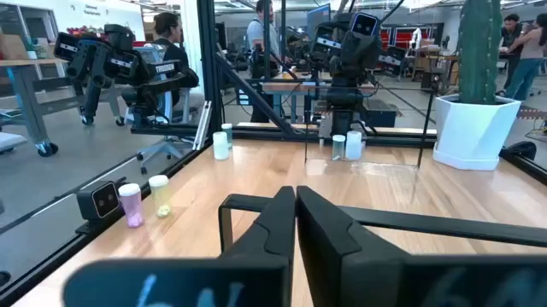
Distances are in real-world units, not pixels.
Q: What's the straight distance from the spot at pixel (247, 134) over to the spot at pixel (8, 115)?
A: 3840 millimetres
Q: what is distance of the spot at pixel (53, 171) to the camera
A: 2747 millimetres
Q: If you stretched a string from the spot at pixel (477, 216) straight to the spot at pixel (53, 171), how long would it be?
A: 3434 millimetres
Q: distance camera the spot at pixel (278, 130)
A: 825 millimetres
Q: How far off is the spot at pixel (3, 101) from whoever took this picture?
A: 3263 millimetres
